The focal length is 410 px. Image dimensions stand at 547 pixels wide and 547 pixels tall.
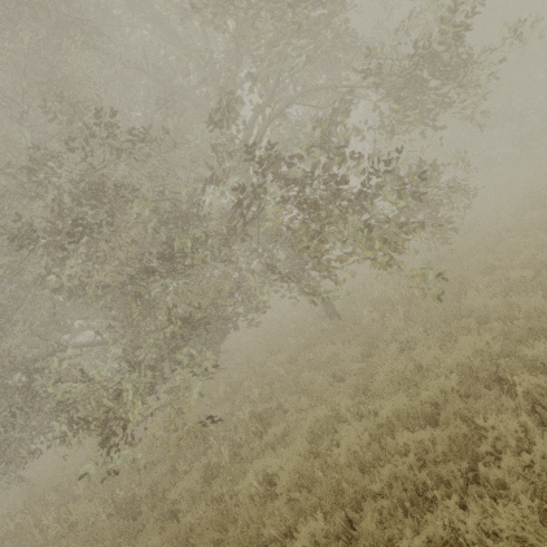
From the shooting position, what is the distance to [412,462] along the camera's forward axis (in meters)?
4.86

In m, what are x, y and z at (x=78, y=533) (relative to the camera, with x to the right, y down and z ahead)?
(-3.80, 5.06, 8.06)

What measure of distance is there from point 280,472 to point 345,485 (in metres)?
1.15

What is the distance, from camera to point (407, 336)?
871 cm

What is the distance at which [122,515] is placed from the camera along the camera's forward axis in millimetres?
8034

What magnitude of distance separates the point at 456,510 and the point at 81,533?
7.39 meters

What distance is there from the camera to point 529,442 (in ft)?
15.9

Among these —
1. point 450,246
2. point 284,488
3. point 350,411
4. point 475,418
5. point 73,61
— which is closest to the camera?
point 475,418

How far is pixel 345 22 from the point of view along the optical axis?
9.92 metres

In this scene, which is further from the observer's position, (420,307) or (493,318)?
(420,307)

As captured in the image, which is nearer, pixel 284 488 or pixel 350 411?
pixel 284 488

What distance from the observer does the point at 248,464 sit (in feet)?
22.9

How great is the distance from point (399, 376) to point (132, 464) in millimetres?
5159

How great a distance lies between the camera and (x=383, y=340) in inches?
371

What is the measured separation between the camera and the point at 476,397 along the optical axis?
20.1ft

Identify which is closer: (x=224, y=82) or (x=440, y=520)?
(x=440, y=520)

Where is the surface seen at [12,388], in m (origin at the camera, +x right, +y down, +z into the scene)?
(-6.49, 2.85, 10.23)

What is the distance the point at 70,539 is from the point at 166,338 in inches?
185

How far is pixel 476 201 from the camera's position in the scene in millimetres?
16790

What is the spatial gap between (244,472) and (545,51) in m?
21.8

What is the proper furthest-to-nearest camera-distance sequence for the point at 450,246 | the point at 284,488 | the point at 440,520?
1. the point at 450,246
2. the point at 284,488
3. the point at 440,520

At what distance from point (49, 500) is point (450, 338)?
10.2 metres

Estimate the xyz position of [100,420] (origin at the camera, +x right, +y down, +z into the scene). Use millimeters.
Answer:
(-3476, 2954, 8293)
